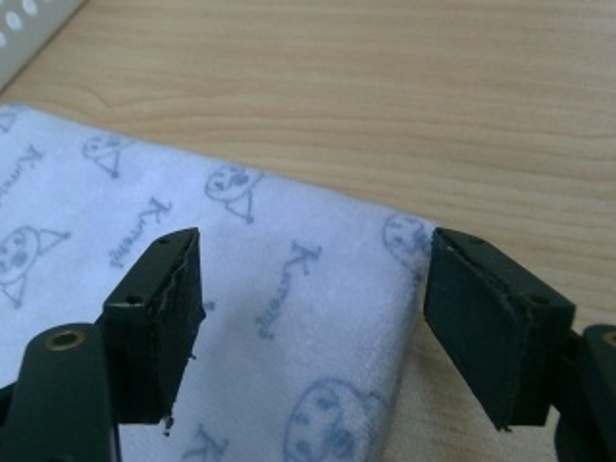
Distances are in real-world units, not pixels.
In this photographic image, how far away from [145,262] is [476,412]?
0.09m

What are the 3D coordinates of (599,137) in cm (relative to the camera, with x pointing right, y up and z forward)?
(9.9, 3.2, 14.9)

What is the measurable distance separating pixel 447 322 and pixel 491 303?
0.053 feet

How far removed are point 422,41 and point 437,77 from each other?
1.02 inches

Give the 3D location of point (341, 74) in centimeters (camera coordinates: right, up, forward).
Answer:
(1.5, 7.1, 18.9)

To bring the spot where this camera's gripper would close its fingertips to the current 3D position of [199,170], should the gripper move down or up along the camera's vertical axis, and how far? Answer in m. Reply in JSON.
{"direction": "up", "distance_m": 0.027}

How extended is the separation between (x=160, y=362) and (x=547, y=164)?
13.9cm

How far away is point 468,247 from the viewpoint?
83mm

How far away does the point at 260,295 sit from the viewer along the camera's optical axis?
107mm

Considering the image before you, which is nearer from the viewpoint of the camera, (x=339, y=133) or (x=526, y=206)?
(x=526, y=206)

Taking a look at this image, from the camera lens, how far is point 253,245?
116mm

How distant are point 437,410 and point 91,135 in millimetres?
151

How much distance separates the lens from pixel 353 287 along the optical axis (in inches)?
3.96

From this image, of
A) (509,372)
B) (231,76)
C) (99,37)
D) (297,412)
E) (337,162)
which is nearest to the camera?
(509,372)

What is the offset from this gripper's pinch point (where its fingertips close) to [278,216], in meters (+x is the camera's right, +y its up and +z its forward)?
(-0.009, 0.011, 0.006)

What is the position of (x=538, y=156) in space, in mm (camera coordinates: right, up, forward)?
(79, 26, 149)

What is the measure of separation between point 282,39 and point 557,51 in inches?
4.78

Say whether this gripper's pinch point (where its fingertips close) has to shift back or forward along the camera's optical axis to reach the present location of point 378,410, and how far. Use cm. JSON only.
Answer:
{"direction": "back", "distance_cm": 2.3}

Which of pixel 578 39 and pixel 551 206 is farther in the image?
pixel 578 39

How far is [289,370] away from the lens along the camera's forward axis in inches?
3.71

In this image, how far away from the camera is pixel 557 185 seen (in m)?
0.14

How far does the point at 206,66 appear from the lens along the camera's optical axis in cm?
21.0

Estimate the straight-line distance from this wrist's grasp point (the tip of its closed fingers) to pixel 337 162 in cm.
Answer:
6.0

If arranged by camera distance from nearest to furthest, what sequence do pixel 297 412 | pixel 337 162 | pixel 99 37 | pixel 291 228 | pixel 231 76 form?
pixel 297 412
pixel 291 228
pixel 337 162
pixel 231 76
pixel 99 37

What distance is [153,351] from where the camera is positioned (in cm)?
6.4

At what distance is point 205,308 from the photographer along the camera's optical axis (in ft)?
0.36

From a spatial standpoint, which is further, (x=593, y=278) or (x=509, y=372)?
(x=593, y=278)
